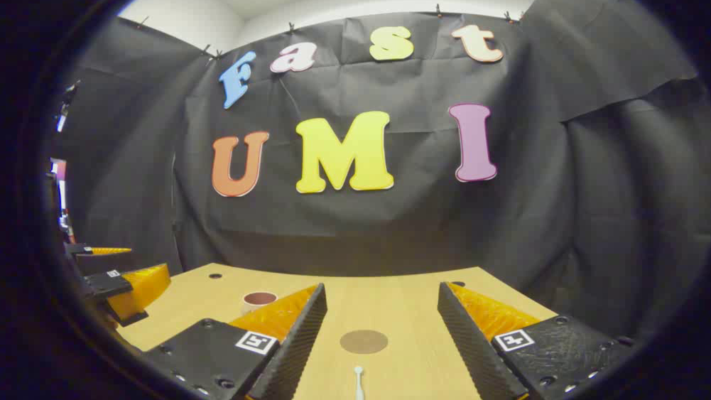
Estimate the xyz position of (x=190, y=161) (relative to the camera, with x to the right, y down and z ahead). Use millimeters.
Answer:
(-872, -203, 936)

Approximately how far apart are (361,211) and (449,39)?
101.7 centimetres

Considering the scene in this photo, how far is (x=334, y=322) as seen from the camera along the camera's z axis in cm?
47.8

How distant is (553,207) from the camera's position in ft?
1.98

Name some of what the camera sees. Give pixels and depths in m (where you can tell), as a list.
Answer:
- slim white toothbrush (359,391)
- round brown coaster (364,341): 0.391 m

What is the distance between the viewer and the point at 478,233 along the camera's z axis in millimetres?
716

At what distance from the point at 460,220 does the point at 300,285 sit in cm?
60.9

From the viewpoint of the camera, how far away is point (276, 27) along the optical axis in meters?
1.00

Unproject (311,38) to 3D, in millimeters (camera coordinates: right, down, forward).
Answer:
(-275, -968, 915)

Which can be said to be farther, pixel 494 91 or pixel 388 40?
pixel 388 40

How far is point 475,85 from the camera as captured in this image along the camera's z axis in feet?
2.31

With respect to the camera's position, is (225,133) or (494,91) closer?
(494,91)

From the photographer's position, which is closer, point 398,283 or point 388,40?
point 398,283

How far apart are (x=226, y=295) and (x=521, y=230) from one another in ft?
3.42

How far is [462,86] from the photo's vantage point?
0.72m

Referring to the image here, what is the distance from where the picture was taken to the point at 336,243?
80.4 cm

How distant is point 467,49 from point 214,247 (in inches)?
61.54

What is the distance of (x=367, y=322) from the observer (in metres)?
0.47
